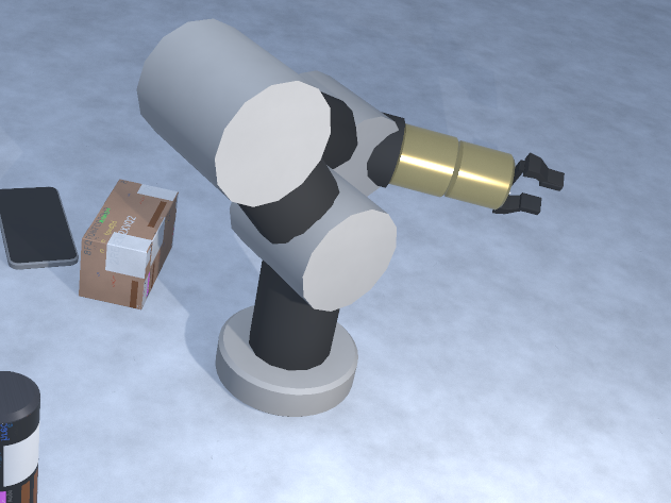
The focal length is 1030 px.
The direct distance between the box seen at 128,244 and the phone seen at 34,228 works out to 6 inches.
The direct distance between pixel 42,161 and pixel 498,446 works out to 25 inches.
The direct distance between pixel 389,98 and pixel 132,411 works out to 31 inches.
The direct distance between pixel 317,245 and pixel 261,119 works out to 6 inches.
The depth at the phone seen at 34,228 is 44 inches.
The depth of the box seen at 128,244 is 40 inches.
The distance between the lens and pixel 123,48 is 61 inches.
The depth of pixel 498,446 is 38 inches.
